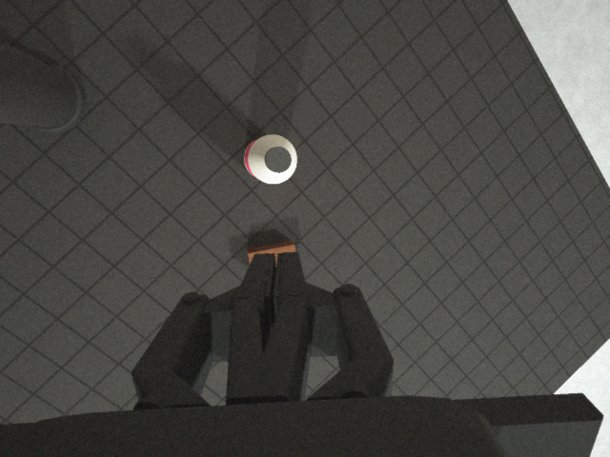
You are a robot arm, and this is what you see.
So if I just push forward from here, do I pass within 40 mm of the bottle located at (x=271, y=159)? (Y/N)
Y
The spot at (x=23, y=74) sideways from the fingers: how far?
left: 24.9 cm
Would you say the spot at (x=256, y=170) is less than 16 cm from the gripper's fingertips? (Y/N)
N
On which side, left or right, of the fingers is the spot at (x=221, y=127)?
left
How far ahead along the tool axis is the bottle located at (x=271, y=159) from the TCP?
29.0 cm
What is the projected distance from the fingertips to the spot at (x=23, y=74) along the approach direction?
25.4 cm
